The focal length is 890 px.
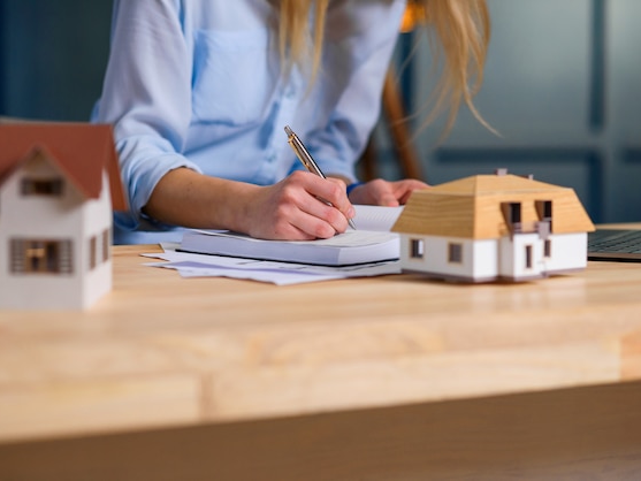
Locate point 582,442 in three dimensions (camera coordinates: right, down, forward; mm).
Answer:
(234, 180, 789)

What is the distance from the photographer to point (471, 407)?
0.76 metres

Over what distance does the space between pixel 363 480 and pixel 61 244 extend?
0.32 meters

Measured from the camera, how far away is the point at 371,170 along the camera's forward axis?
3.13 m

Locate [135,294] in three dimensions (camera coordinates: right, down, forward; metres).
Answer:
(-0.13, 0.04, 0.63)

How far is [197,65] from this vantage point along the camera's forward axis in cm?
146

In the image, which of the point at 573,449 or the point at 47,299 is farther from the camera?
the point at 573,449

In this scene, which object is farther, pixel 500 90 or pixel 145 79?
pixel 500 90

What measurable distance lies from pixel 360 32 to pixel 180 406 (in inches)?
49.5

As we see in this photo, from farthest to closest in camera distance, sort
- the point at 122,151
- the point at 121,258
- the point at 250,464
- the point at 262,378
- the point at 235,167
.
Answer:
the point at 235,167 > the point at 122,151 > the point at 121,258 > the point at 250,464 > the point at 262,378

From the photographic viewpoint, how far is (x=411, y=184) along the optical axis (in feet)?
4.01

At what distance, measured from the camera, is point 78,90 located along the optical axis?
319cm

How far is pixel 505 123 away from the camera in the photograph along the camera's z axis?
3473mm

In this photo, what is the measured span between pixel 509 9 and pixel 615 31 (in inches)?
18.8

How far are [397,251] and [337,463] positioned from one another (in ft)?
0.74

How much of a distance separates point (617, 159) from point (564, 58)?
0.47 m

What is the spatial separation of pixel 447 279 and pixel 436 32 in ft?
2.84

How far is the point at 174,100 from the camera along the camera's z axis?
4.45 feet

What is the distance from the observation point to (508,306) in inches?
22.6

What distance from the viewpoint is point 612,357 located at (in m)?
0.58

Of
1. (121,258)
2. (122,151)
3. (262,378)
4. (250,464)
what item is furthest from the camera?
(122,151)

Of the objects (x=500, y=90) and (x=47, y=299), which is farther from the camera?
(x=500, y=90)

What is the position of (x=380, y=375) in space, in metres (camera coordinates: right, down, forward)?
(0.03, 0.08, 0.51)
